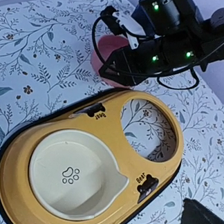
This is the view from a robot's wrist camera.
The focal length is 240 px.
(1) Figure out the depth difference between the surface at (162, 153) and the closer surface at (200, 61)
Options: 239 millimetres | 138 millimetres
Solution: 138 millimetres
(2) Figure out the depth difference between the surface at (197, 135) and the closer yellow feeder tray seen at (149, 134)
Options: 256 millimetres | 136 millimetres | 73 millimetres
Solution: 73 millimetres
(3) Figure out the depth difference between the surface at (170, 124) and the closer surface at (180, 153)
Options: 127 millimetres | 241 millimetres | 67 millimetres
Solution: 67 millimetres
